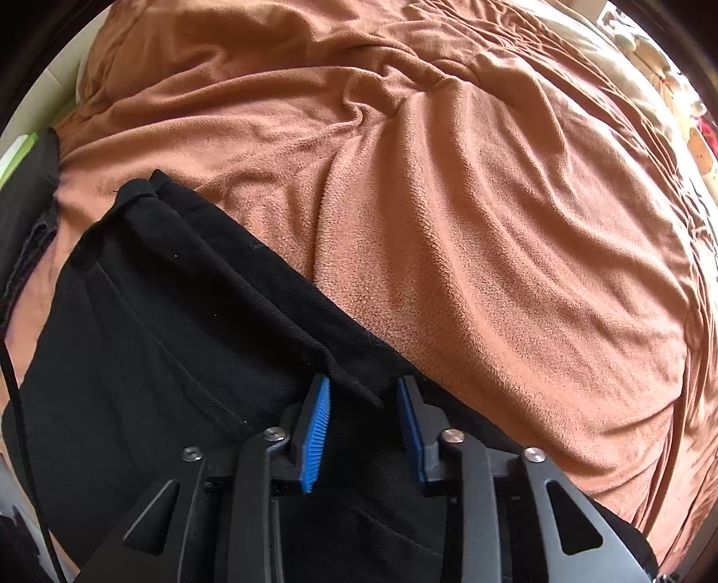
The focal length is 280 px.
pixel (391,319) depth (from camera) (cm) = 11.9
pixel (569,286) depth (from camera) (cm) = 13.6
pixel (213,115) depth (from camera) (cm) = 14.2
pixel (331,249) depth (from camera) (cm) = 12.4
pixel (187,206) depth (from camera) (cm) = 11.4
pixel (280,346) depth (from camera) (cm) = 10.8
